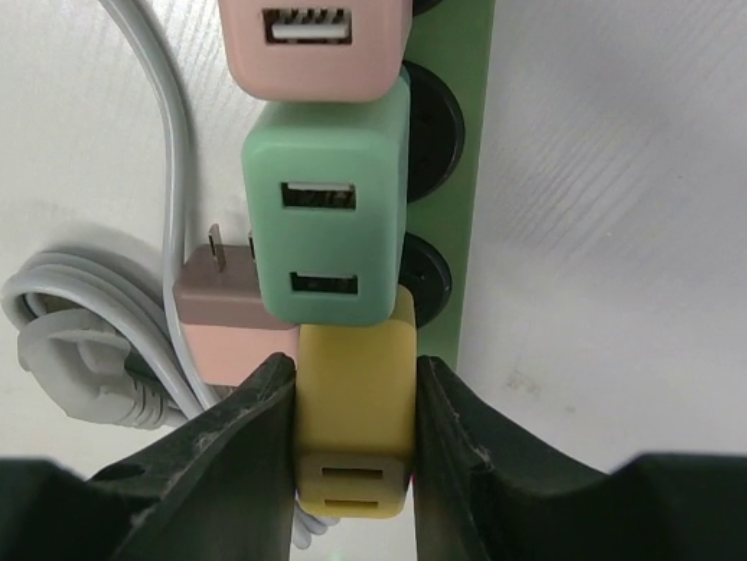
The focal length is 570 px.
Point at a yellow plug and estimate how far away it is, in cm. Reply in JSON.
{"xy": [358, 369], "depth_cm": 11.6}
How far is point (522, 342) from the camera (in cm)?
20.9
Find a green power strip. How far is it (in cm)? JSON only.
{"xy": [450, 36], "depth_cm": 12.1}
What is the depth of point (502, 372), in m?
0.221
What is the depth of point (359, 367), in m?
0.116
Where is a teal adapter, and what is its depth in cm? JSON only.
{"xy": [326, 166], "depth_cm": 9.1}
